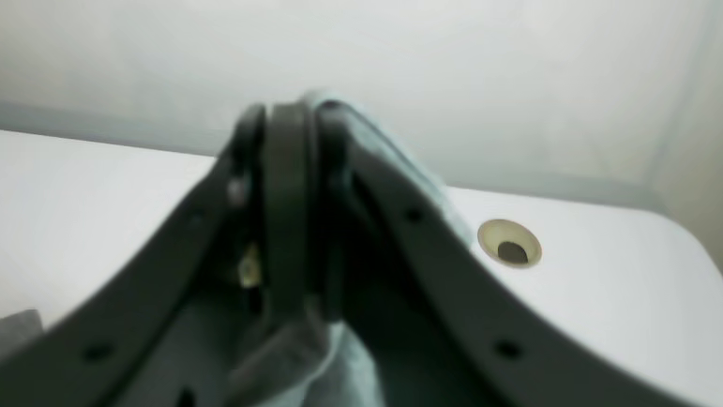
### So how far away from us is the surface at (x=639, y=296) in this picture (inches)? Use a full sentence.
Relative to the camera, the surface at (x=639, y=296) sits at a depth of 21.8 inches.

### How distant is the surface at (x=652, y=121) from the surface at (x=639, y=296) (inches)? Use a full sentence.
Going straight from the surface at (x=639, y=296) to the surface at (x=652, y=121) covers 9.3 inches.

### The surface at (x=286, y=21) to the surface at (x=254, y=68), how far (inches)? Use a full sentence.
Taking depth into account, the surface at (x=286, y=21) and the surface at (x=254, y=68) are 3.0 inches apart.

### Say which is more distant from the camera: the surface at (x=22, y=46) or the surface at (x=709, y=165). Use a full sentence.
Between the surface at (x=22, y=46) and the surface at (x=709, y=165), the object deeper in the scene is the surface at (x=709, y=165).

